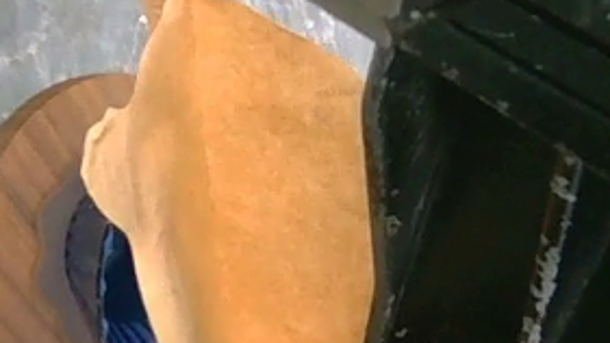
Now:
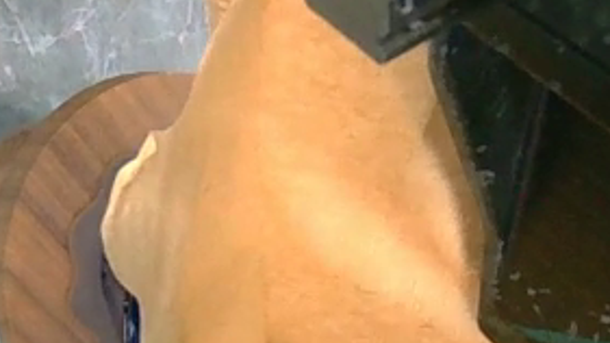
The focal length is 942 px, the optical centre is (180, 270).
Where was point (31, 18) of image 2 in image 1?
out of view
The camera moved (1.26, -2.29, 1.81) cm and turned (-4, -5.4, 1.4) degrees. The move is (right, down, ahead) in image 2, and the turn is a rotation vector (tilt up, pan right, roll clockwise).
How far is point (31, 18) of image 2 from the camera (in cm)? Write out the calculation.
Match in image 1: out of view, so can't triangulate
Depth ~ 37.1 cm
